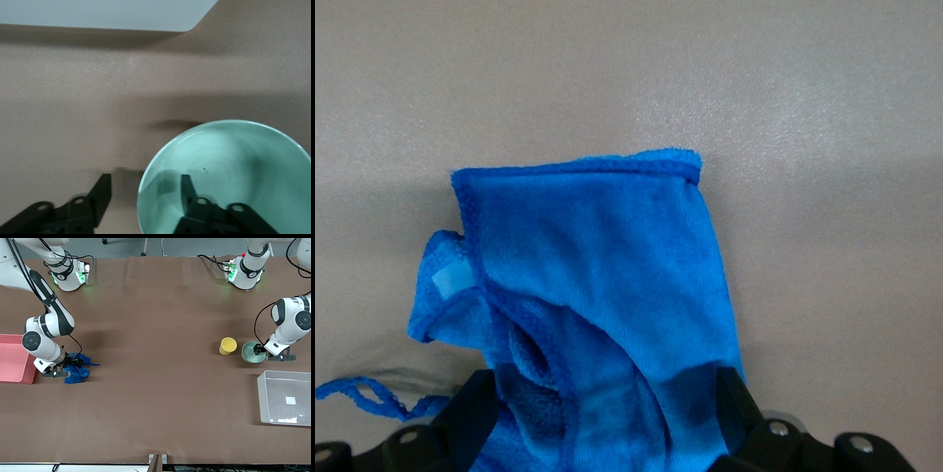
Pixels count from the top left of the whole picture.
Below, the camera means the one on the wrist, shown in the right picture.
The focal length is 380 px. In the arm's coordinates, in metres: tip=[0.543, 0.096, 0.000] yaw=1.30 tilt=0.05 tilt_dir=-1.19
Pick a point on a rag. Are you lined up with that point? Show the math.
Rag: pixel (599, 295)
Spot straight below the gripper: (606, 376)
Error right in the image ≈ 0.001 m
Error up in the image ≈ 0.042 m
Image right, in the arm's axes = (cos(yaw), sin(yaw)) = (cos(1.30), sin(1.30)) = (0.267, 0.964)
Image up, in the arm's axes = (-sin(yaw), cos(yaw)) = (-0.964, 0.267)
Move = error right × image right + error up × image up = 0.001 × (0.267, 0.964) + 0.042 × (-0.964, 0.267) = (-0.040, 0.012) m
Goal = tip + move = (0.543, 0.096) + (-0.040, 0.012) = (0.503, 0.108) m
Length of the move = √((-0.040)² + 0.012²) = 0.042 m
Lined up (within 0.02 m)? 0.042 ≥ 0.02, so no
